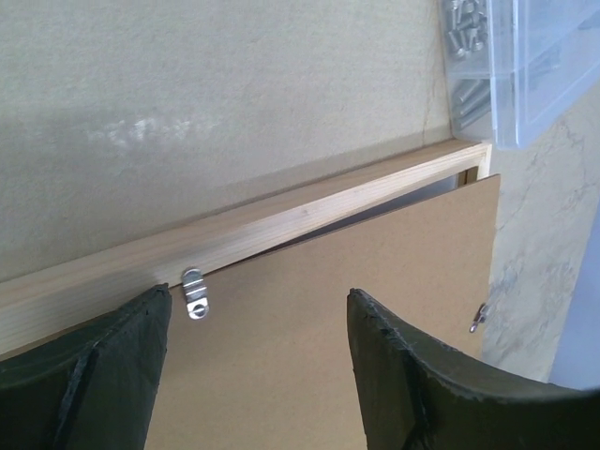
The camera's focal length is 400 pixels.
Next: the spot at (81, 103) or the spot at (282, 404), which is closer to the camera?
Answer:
The spot at (81, 103)
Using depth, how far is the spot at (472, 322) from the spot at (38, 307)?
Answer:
~272 millimeters
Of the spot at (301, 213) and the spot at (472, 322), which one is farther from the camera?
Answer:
The spot at (472, 322)
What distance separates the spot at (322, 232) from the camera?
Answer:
~195 millimeters
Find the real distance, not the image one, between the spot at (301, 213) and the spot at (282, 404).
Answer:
~101 millimeters
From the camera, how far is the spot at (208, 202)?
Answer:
~172 millimeters
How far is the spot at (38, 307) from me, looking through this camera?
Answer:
~124 millimeters
